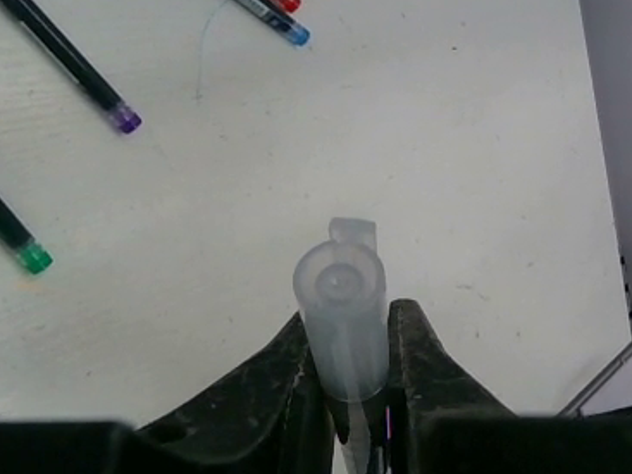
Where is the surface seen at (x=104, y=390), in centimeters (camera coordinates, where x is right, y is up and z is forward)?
(-8.8, -6.4, 29.5)

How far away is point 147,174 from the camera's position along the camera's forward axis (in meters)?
0.308

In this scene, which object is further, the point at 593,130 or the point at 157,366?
the point at 593,130

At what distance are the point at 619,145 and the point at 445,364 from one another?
60.8 cm

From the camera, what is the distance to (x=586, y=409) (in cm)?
55.3

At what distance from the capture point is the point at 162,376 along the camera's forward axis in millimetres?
313

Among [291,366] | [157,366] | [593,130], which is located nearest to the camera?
[291,366]

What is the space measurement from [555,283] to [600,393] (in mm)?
120

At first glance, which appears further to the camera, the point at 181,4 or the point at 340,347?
the point at 181,4

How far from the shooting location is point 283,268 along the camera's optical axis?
0.356m

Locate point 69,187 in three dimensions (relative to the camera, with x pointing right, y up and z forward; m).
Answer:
(-0.099, 0.020, 0.286)

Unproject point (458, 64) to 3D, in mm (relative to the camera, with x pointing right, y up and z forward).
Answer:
(98, 117, 453)

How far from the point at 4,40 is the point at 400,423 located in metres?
0.249

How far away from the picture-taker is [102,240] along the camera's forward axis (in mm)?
295

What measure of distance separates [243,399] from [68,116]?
0.746 feet

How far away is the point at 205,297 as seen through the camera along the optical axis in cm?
32.7

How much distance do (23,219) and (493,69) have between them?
0.336 m

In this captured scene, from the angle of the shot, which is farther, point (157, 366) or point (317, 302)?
point (157, 366)

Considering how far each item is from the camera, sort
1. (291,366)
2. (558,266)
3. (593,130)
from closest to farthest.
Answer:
(291,366), (558,266), (593,130)

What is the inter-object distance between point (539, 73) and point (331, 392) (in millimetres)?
468

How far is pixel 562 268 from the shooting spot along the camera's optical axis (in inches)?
21.24

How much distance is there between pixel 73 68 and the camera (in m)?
0.280

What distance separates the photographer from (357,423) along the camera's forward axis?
12.1 cm
